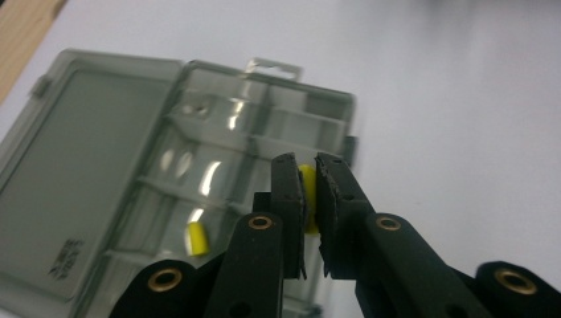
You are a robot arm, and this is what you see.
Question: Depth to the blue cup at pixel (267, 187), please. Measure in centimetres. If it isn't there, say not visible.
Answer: not visible

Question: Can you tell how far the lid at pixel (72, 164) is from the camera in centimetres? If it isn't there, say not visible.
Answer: 24.0

